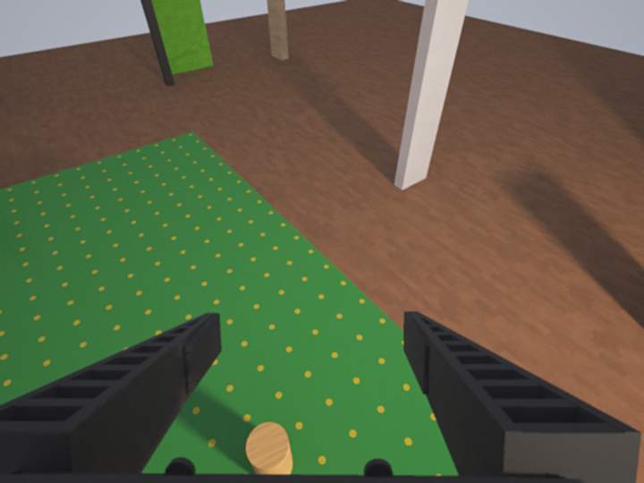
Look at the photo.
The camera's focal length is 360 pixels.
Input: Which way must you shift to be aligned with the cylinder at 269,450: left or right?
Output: Left.
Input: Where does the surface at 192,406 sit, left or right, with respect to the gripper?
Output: Left.
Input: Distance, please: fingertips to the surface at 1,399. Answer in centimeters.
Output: 42.2 cm.
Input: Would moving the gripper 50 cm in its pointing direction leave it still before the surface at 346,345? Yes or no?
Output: No.
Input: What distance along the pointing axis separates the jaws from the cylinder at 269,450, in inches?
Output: 4.7 in.
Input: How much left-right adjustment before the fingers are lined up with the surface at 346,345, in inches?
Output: Right 1.0 in.
